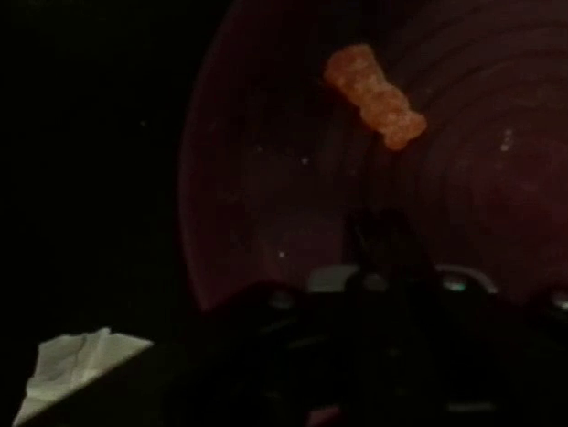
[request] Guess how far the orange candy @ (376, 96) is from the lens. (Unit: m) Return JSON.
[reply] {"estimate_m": 0.178}
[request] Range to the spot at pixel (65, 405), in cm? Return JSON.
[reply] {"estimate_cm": 9.3}
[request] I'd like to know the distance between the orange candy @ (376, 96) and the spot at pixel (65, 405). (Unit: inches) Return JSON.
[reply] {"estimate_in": 4.6}
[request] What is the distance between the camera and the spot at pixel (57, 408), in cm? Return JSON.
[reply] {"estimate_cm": 9.3}
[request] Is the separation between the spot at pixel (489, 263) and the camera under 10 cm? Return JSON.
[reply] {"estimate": false}
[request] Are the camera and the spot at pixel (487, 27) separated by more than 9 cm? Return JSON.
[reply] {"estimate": true}
